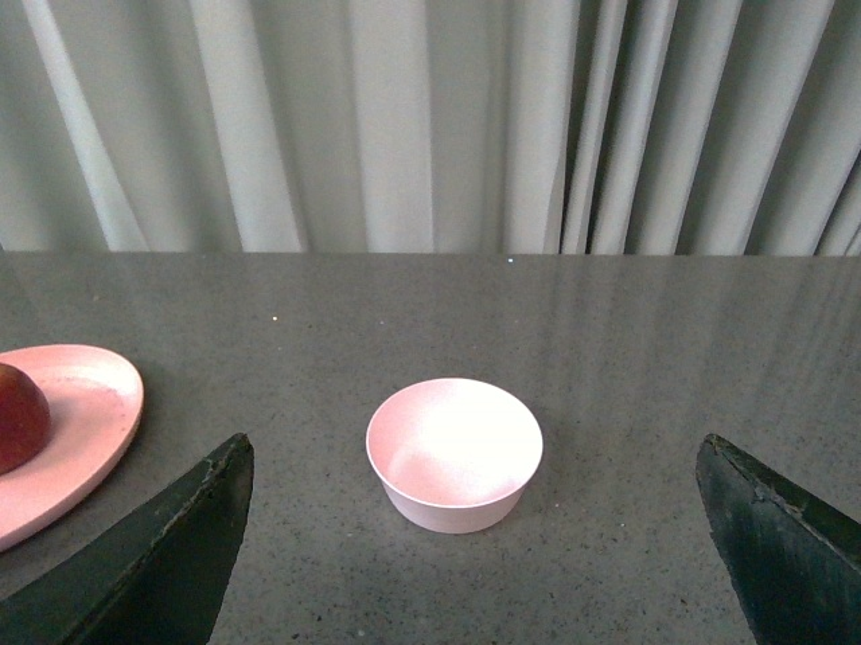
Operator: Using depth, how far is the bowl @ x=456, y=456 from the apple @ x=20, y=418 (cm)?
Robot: 32.1cm or so.
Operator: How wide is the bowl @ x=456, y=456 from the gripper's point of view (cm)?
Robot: 12.1cm or so.
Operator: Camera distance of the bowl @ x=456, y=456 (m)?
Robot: Approximately 0.414m.
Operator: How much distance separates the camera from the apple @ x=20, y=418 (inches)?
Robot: Somewhere near 15.2in.
